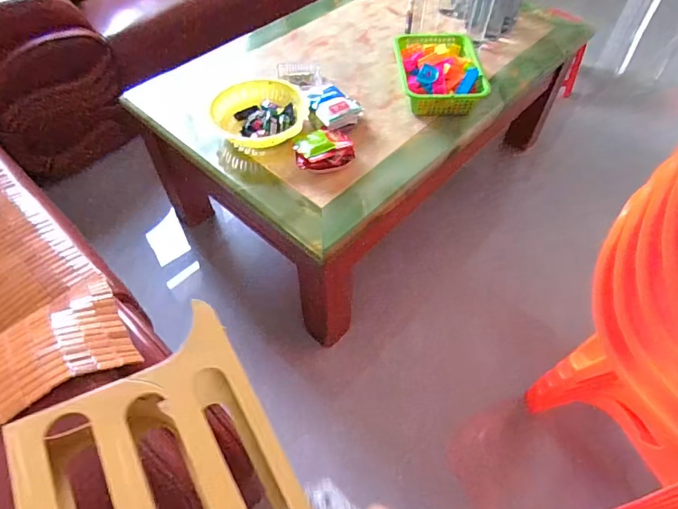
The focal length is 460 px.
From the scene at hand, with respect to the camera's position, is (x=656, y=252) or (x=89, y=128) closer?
(x=656, y=252)

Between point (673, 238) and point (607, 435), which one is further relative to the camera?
point (607, 435)

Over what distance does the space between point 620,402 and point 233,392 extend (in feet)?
2.75

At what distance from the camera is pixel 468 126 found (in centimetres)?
118.0

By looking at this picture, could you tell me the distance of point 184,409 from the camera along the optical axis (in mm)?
366

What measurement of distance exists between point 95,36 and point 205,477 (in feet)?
5.68

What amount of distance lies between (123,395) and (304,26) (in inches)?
54.06

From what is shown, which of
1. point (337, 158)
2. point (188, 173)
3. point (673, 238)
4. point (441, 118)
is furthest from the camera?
point (188, 173)

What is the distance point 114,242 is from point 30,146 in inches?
21.80

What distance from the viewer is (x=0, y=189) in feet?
3.76

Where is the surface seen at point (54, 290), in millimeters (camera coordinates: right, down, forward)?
(-609, 78, 982)

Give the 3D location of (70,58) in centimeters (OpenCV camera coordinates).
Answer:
(-93.3, -68.0, 159.1)

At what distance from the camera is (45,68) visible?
5.161 feet

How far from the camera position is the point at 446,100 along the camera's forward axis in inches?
45.78

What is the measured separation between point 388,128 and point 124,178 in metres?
1.27

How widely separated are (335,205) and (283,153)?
18.9 cm

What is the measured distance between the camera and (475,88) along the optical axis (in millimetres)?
1177

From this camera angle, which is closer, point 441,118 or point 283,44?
point 441,118

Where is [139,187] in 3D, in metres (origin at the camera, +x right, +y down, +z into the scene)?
(-0.848, -0.287, 1.952)

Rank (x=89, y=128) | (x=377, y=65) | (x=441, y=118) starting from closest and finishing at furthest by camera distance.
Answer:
(x=441, y=118)
(x=377, y=65)
(x=89, y=128)

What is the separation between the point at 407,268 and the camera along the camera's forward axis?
134.6cm

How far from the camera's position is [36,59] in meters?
1.55

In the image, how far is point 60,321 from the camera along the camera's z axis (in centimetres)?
78.1
